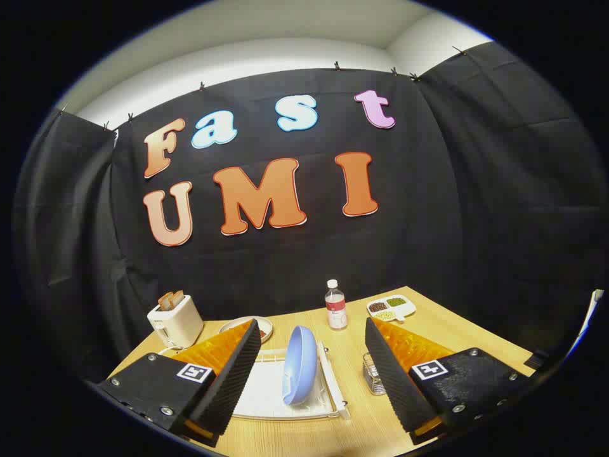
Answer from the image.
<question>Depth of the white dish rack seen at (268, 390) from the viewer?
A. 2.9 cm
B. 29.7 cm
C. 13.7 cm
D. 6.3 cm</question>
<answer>B</answer>
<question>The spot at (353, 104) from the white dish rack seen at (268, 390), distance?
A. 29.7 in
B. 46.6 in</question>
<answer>B</answer>
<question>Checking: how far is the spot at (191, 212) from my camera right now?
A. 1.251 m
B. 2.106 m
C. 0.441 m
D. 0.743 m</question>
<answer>D</answer>
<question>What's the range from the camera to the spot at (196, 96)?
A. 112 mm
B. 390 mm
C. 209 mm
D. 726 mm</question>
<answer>D</answer>
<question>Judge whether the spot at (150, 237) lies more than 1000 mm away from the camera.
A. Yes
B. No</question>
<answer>B</answer>
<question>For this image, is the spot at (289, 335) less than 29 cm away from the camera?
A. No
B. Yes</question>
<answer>A</answer>
